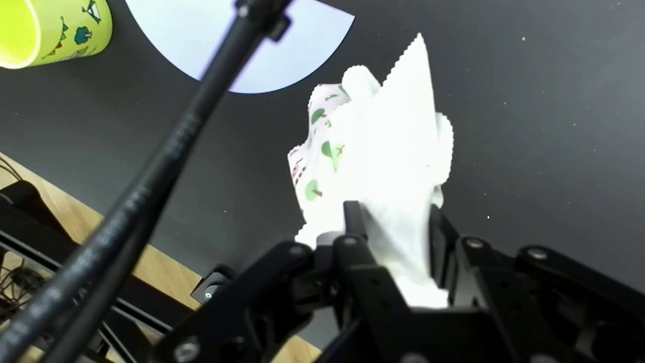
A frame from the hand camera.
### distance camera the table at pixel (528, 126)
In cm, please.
That's 37.9 centimeters.

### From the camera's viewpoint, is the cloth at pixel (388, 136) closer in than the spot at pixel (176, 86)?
yes

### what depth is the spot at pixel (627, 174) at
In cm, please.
It's roughly 38.3 centimeters from the lens.

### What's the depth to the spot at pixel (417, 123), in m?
0.168 meters.

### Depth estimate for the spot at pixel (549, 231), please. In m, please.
About 0.427 meters from the camera.

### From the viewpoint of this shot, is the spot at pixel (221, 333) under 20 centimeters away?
yes

